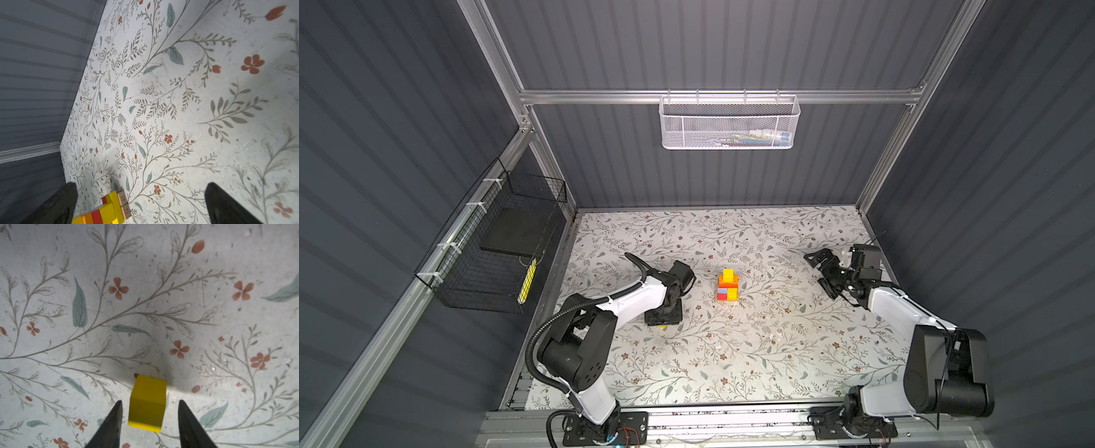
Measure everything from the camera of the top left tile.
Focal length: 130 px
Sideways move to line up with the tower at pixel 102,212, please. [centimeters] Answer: 8cm to the left
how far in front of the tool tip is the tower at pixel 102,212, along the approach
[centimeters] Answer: approximately 9cm
